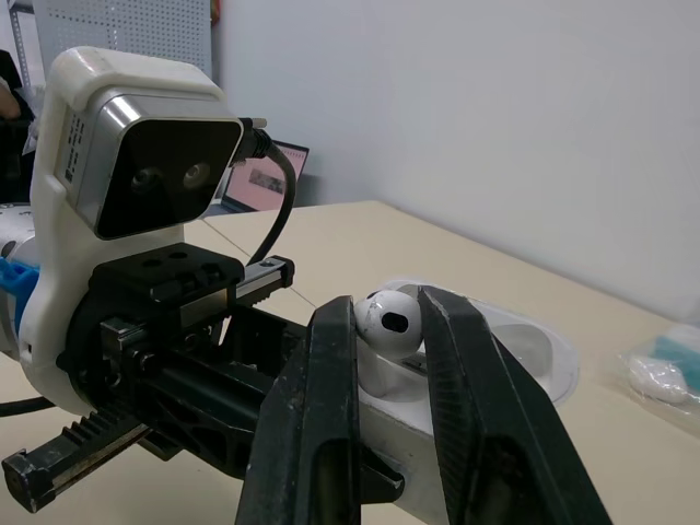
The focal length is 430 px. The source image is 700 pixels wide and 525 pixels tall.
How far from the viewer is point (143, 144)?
0.345 feet

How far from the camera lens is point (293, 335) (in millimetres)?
147

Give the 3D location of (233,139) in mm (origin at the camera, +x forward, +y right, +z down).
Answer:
(132, -37, -38)

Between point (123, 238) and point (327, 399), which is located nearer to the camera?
point (327, 399)

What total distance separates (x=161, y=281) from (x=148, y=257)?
0.019m

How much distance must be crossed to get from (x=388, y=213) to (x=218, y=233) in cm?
32.4

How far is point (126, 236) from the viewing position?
0.438 feet

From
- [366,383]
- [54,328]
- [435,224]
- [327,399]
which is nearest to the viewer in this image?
[327,399]

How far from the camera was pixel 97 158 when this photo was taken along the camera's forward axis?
0.103 m

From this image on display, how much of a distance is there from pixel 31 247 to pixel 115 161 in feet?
0.229

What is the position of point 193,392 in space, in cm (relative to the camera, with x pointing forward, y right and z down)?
(11.2, -4.2, 3.4)

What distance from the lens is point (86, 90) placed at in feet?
0.324

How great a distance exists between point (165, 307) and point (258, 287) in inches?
2.17

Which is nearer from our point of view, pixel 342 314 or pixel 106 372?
pixel 342 314

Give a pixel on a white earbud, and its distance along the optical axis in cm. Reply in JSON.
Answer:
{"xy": [388, 321], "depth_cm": 9.3}

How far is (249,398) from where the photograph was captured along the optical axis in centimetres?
10.9

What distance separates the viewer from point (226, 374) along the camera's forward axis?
115 millimetres

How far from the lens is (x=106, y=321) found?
0.121 m
